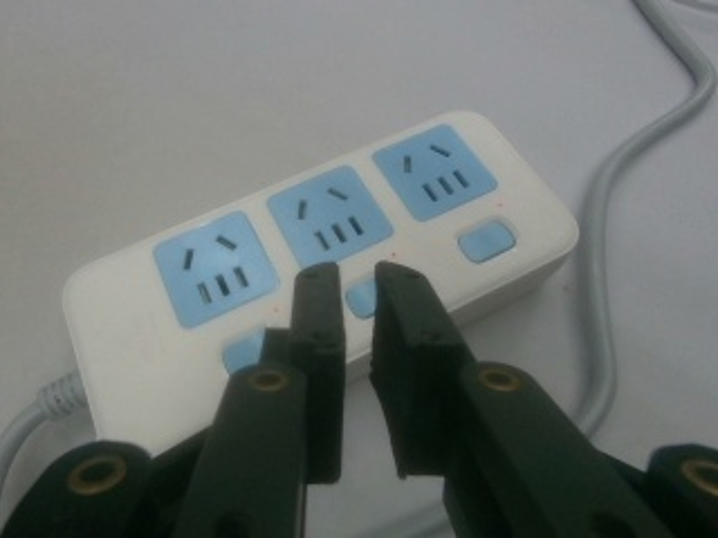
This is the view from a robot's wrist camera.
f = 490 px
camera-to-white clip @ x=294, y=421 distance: no white clip visible
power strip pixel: x=321, y=238
